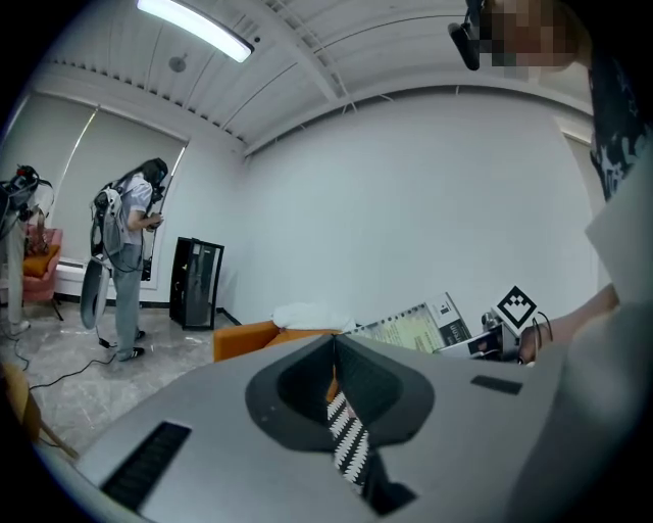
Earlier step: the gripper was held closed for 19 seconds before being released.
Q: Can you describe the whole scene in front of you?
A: You are in a white-walled room with a grey marbled floor, large windows with their shades down and a bright light overhead. Two people with backpacks and headgear stand on the left near a pink chair and a dark cabinet, and another person is close by on the right. An orange piece of furniture with something white on it sits ahead, beyond the grey gripper body in the foreground.
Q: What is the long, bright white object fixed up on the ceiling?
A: It is a ceiling light that is switched on.
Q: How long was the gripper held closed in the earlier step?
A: 19 seconds
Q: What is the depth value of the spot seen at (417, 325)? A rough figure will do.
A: 10 inches
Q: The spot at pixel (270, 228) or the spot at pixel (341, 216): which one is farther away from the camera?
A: the spot at pixel (270, 228)
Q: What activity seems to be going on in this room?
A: People wearing headgear and backpacks seem to be recording or practising tasks with hand-held gripper equipment.
